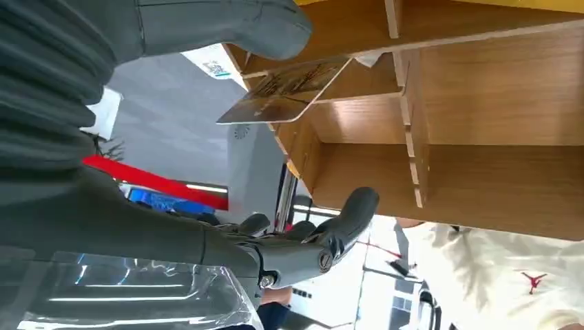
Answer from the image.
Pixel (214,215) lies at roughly 121.7 cm from the camera.
